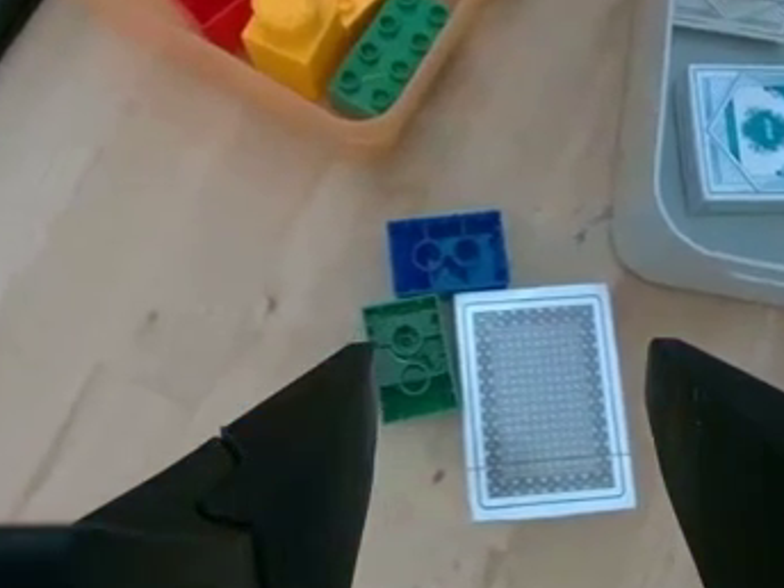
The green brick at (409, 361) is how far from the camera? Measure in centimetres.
29.5 centimetres or so.
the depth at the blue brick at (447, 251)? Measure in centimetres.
Looks like 31.2 centimetres.
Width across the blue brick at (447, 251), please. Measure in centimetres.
That'd be about 3.4 centimetres.
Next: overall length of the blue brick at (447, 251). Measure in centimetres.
Roughly 5.0 centimetres.
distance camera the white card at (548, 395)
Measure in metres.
0.300 metres from the camera.
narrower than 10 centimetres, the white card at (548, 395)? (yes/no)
Yes
